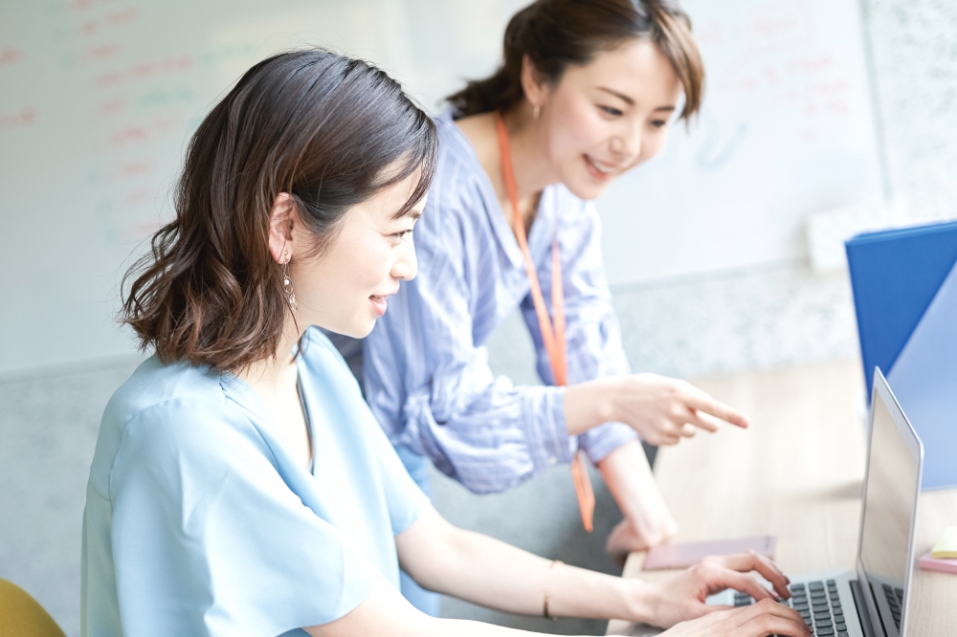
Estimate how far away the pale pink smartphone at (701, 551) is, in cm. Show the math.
Opposite edges: (645, 558), (776, 547)
True span across the view ≈ 16.0 cm
Span in the image = √((776 - 645)² + (558 - 547)²) = 131 px
Focal length ≈ 880 px
Distance from the camera = focal length × true span / span in the image = 880 × 16.0 / 131 = 107.5 cm
